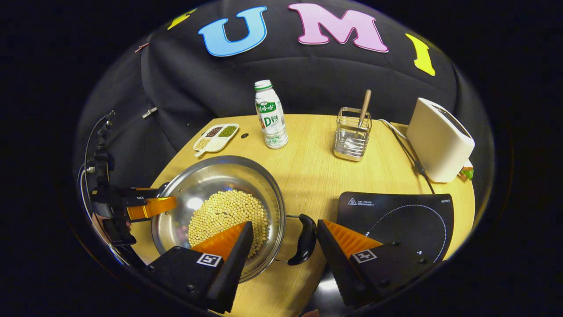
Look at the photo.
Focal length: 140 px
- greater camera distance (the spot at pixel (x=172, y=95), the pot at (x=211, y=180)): the spot at pixel (x=172, y=95)
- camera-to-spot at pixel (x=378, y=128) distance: 398 mm
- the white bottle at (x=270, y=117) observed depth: 320 mm
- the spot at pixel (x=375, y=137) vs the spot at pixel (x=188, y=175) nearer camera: the spot at pixel (x=188, y=175)
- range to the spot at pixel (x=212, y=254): 74 mm
